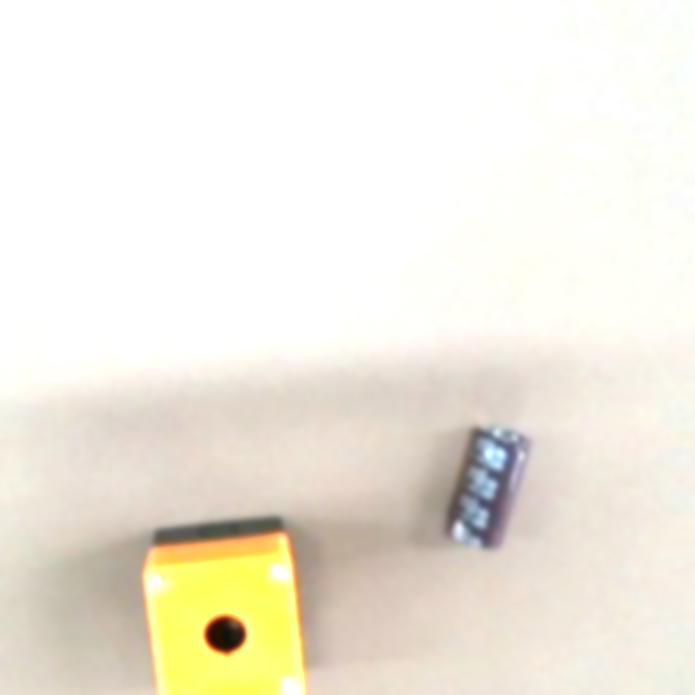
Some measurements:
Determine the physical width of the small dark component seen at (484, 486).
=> 3cm
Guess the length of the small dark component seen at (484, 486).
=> 7cm
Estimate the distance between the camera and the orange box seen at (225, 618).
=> 50cm
